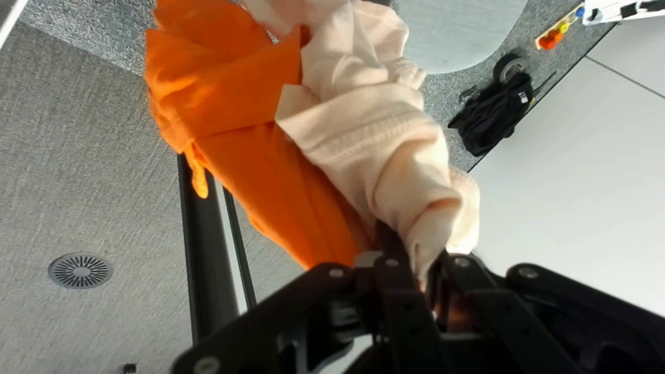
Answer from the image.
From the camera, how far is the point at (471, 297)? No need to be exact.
0.10 m.
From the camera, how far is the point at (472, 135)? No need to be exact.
1.77 m.
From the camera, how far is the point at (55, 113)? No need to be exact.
1.22 m.
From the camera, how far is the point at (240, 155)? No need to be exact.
0.18 m.
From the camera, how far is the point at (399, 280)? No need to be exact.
0.12 m.
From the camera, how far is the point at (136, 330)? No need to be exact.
2.01 m.
